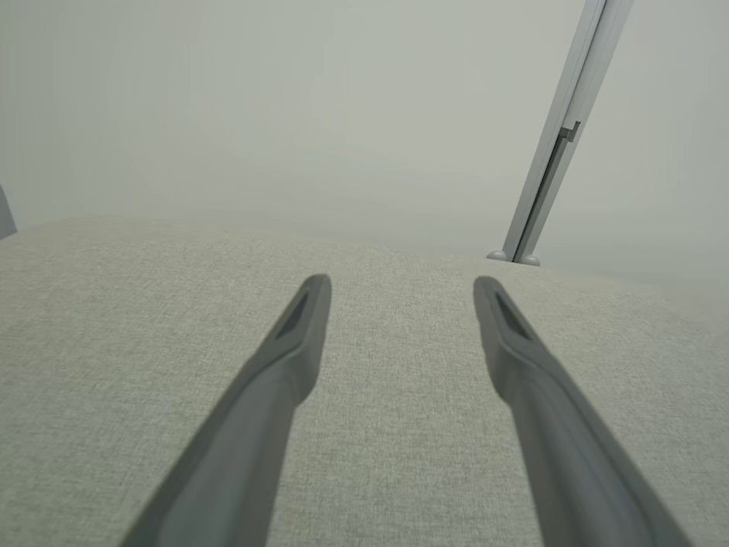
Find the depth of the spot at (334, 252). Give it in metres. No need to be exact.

Around 0.40 m

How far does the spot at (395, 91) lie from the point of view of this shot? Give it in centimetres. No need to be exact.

Around 59 cm

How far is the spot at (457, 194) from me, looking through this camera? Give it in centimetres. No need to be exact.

Around 67 cm

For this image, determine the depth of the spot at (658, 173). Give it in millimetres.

Around 610 mm

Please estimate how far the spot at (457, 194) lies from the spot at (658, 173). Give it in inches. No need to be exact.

Around 15 in

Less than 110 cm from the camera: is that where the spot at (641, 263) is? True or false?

True

